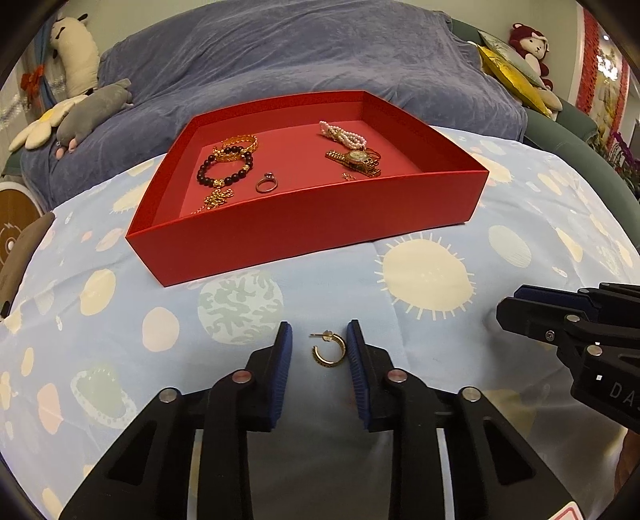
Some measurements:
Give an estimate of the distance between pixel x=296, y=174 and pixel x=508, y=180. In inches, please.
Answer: Roughly 10.3in in a straight line.
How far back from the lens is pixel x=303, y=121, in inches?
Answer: Roughly 11.6in.
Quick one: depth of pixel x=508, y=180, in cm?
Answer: Roughly 23.4cm from the viewpoint.
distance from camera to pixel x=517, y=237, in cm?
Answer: Somewhere near 17.2cm.
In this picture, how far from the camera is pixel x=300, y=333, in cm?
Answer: Approximately 12.7cm.
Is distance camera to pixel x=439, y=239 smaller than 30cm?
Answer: Yes
